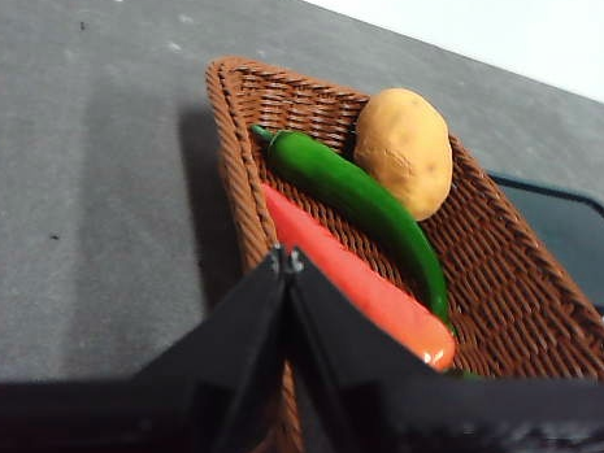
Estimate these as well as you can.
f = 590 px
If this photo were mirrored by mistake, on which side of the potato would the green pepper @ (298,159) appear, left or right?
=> Right
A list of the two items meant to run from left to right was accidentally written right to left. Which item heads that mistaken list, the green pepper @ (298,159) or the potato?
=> The potato
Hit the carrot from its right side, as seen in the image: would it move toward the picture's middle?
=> Yes
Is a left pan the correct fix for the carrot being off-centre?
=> No
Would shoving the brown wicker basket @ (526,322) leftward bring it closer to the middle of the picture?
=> Yes
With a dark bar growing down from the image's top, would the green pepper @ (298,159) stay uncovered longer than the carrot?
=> No
